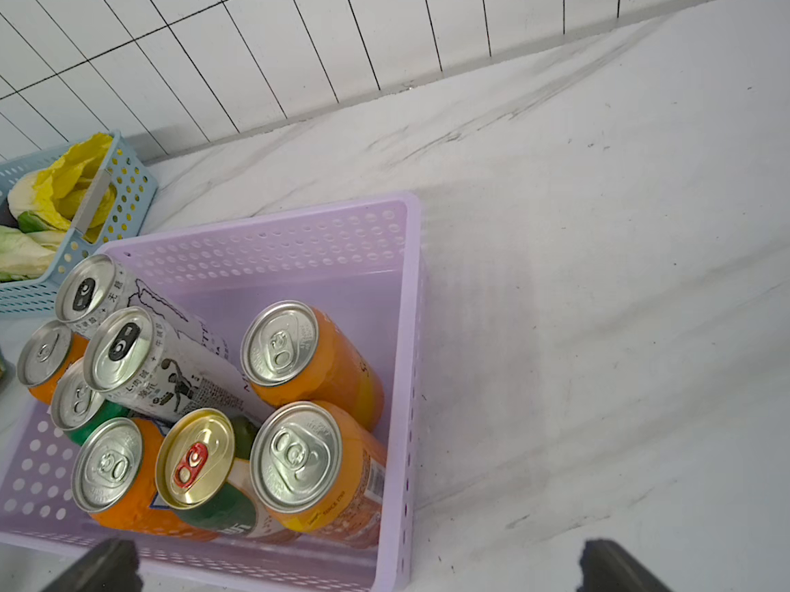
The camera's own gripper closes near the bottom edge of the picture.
1. How far would the fingers have to move in a straight line to touch the basket @ (337, 255)?
about 0.335 meters
2. how far do the fingers have to go forward to get to the orange can @ (318, 460)
about 0.117 meters
3. Which side of the fingers is the orange can @ (318, 460) on, and how far over?
left 0.022 meters
